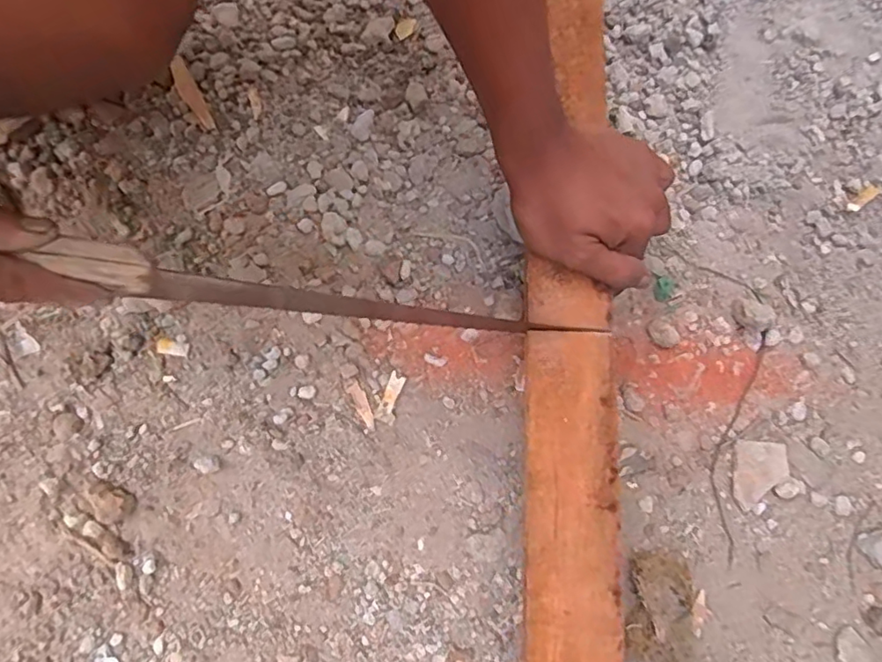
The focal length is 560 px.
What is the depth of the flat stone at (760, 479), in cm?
40.7
